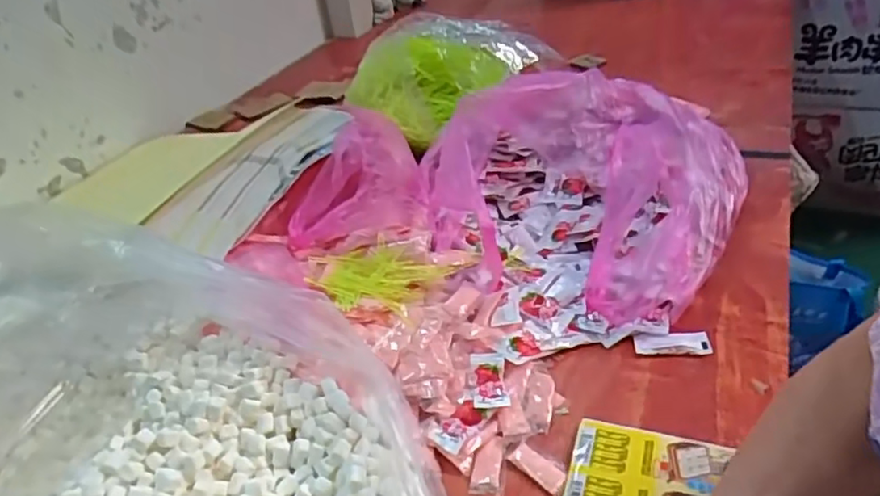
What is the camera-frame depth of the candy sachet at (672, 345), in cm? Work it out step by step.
Edge pixels: (633, 343), (710, 343)
Real size parallel to the image plane ~ 6.3 cm
Size in the image = 710 - 633 = 77 px
Focal length ~ 650 px
Depth = focal length * real size / size in the image = 650 * 6.3 / 77 = 53.2 cm
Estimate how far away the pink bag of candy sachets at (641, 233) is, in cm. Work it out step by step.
Edge pixels: (424, 190), (747, 190)
Real size parallel to the image plane ~ 31.3 cm
Size in the image = 747 - 424 = 323 px
Depth = focal length * real size / size in the image = 650 * 31.3 / 323 = 63.0 cm
